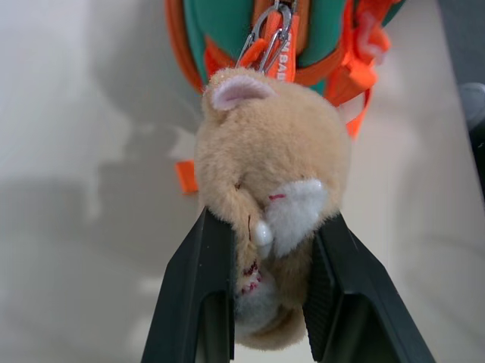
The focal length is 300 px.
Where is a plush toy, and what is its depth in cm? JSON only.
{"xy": [268, 174], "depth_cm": 7.1}
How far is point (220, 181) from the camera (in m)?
0.074
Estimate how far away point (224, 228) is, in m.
0.070
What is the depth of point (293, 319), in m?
0.080
